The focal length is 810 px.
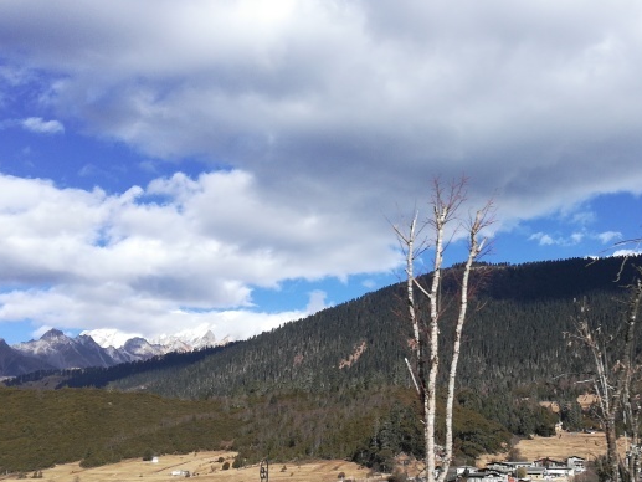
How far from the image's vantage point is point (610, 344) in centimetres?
2375

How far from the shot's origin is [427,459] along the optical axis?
781 inches

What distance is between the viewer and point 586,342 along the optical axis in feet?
71.4

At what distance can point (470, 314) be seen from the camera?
80.9 ft

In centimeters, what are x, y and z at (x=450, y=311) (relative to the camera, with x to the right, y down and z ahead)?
(389, 214, 2399)

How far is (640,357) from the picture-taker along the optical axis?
76.2 feet

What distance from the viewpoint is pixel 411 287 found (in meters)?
23.0

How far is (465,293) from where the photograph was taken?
70.6ft

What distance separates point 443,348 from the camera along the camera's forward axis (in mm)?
26061

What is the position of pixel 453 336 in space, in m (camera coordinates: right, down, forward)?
(3.88, 2.80, 23.27)

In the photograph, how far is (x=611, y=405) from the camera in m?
21.8
